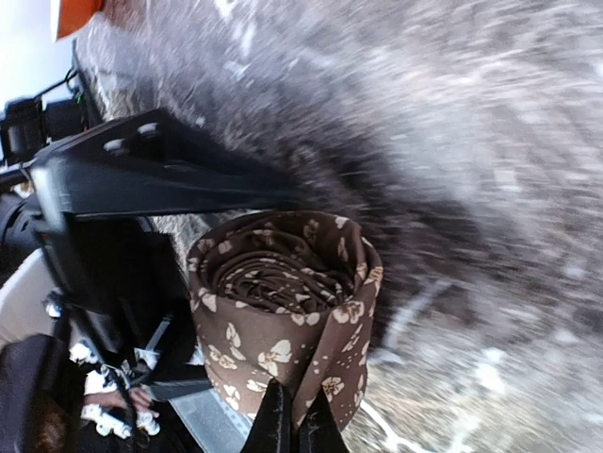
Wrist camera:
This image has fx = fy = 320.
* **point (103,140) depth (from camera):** 9.5 centimeters.
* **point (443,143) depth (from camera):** 8.2 centimeters.
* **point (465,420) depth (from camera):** 9.9 centimeters.
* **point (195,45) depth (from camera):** 15.5 centimeters.
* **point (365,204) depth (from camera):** 10.9 centimeters.
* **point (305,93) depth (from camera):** 11.3 centimeters.
